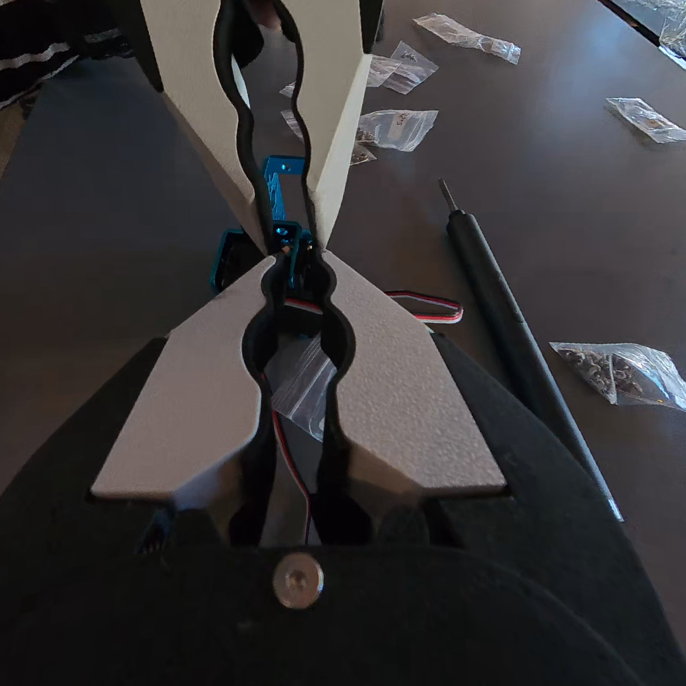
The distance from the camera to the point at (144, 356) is 3.4 inches.
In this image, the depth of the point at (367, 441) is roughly 2.9 inches.
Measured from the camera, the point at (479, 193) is 10.5 inches away.
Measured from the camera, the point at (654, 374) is 7.9 inches away.
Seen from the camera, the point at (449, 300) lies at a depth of 7.9 inches.
